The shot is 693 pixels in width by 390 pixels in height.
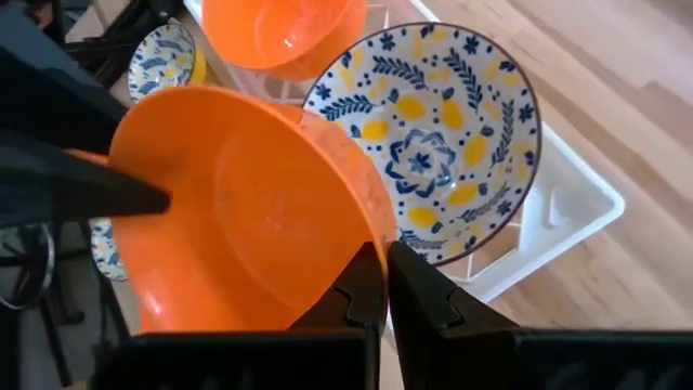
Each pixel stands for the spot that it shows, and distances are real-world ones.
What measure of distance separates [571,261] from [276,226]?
0.278 metres

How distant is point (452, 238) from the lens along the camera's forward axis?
165 millimetres

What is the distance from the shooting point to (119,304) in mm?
501

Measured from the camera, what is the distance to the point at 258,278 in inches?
6.12

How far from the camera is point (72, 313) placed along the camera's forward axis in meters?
1.752

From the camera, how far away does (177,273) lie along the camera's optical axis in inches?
5.92

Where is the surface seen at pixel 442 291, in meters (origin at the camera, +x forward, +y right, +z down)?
(0.070, 0.018, 0.019)

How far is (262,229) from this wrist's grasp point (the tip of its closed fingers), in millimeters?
64

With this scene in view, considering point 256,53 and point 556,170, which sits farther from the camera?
point 256,53

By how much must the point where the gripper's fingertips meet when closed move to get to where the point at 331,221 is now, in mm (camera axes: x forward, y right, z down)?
(22, -19, -9)

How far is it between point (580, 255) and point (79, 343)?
218.8 centimetres

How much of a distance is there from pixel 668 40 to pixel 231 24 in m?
0.368

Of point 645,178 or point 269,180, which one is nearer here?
point 269,180

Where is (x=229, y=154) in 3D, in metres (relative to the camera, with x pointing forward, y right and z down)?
(0.141, -0.051, -0.017)

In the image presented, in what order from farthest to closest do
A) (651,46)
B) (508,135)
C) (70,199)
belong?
(651,46)
(508,135)
(70,199)

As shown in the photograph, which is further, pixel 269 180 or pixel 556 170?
pixel 556 170

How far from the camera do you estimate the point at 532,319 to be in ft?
1.017

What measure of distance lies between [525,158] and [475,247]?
0.143ft

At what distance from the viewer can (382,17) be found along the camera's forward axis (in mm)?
416

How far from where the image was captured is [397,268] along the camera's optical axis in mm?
84

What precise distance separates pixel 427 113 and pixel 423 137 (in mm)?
14

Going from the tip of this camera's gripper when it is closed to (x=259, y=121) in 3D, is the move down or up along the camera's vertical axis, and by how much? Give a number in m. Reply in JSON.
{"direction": "up", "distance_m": 0.045}

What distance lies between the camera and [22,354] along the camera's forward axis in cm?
184.2

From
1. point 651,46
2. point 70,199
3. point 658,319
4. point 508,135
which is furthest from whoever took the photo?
point 651,46

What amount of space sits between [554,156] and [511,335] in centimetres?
18.0

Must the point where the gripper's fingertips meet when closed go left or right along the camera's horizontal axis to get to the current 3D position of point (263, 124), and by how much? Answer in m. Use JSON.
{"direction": "left", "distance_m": 0.043}

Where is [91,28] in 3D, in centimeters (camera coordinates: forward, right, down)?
(64.8, -49.4, -31.3)
